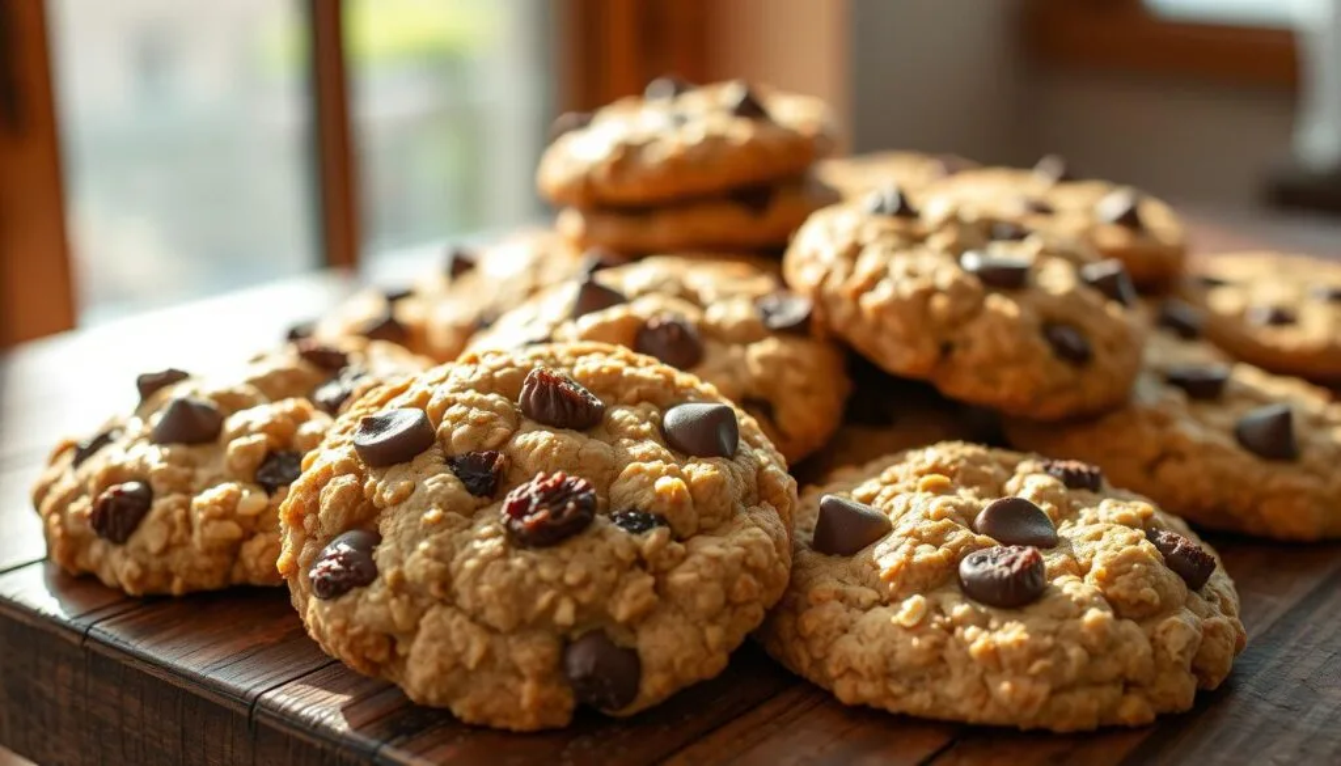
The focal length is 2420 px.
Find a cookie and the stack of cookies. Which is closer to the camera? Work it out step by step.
Cookie: pixel (541, 533), depth ≈ 37.9 cm
Stack of cookies: pixel (689, 169), depth ≈ 52.7 cm
Compare the depths: 37.9 < 52.7
Closer to the camera: cookie
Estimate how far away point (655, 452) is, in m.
0.399
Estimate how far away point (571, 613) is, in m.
0.375
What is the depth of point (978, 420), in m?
0.491
